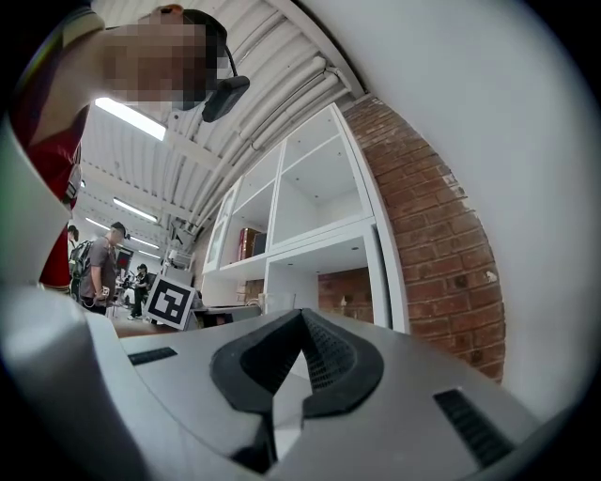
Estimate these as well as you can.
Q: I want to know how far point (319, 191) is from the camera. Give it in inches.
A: Depth: 23.3 inches.
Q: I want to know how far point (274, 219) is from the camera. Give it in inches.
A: Depth: 17.0 inches.
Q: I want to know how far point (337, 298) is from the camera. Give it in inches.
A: Depth: 20.8 inches.
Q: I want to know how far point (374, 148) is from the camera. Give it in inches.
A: Depth: 25.5 inches.
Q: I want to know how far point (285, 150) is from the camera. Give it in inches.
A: Depth: 23.3 inches.
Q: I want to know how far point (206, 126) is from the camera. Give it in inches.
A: Depth: 51.4 inches.
